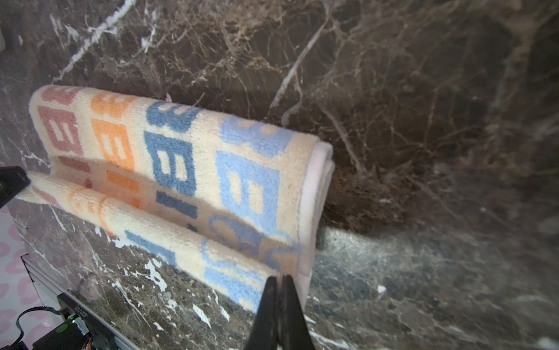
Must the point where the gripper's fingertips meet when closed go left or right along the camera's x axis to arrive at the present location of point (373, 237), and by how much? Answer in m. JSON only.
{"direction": "right", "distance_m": 0.052}

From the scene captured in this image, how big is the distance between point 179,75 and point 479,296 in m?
0.203

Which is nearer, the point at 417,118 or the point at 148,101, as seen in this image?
the point at 417,118

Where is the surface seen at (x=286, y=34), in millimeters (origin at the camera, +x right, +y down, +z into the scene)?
(4, -65, 97)

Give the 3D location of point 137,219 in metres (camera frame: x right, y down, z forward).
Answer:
(-0.090, 0.026, 0.125)

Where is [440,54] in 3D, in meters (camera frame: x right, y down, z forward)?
(0.062, -0.044, 0.075)

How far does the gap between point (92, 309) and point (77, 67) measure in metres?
0.422

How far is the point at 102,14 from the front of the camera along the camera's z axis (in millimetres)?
148

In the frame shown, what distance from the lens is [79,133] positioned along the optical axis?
0.161 meters

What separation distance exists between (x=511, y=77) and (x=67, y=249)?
55.0 centimetres

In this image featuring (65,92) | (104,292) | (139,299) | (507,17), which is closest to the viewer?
(507,17)

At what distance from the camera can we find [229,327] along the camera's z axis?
0.189 m

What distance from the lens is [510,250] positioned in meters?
0.082

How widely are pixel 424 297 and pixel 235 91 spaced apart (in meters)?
0.149

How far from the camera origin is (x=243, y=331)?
0.180 metres

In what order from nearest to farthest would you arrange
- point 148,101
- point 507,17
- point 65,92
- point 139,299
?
point 507,17 → point 148,101 → point 65,92 → point 139,299

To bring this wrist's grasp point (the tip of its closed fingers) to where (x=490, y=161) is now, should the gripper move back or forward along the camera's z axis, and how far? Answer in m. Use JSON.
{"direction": "back", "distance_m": 0.017}

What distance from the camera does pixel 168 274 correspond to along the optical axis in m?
0.212

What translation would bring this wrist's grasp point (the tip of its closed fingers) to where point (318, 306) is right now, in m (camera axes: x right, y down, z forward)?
(0.029, 0.034, 0.040)

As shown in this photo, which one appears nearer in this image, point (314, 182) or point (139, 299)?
point (314, 182)

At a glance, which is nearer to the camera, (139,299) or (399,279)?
(399,279)

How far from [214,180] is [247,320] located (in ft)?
0.432

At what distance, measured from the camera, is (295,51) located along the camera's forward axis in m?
0.097

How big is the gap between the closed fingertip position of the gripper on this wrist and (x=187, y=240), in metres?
0.056

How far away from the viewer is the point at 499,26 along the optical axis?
0.221 feet

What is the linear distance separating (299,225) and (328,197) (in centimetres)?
2.7

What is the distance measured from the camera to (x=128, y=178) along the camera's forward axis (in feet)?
0.505
